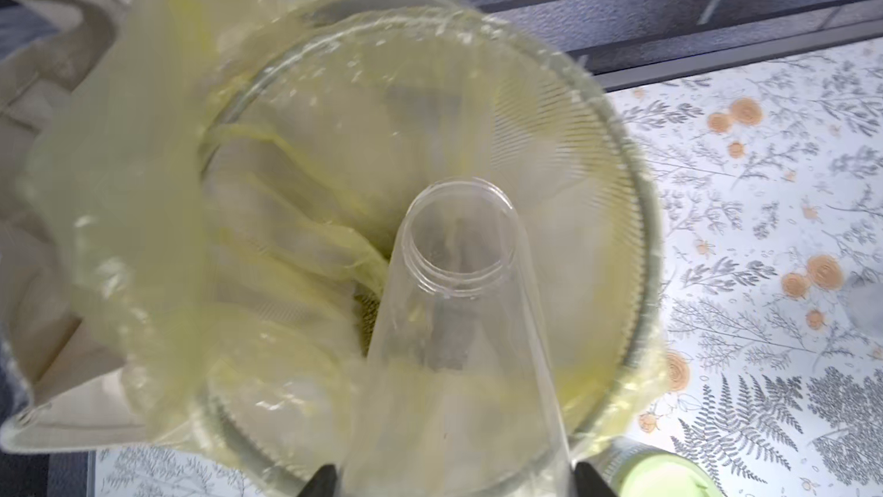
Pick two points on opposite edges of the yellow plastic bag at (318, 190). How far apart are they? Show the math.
Physical span: about 22.3 cm
Edges: (51, 235), (625, 139)
Span in the image = sqrt((625 - 51)^2 + (235 - 139)^2) = 582 px
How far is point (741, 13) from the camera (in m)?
0.499
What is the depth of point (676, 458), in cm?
27.8
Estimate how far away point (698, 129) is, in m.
0.498
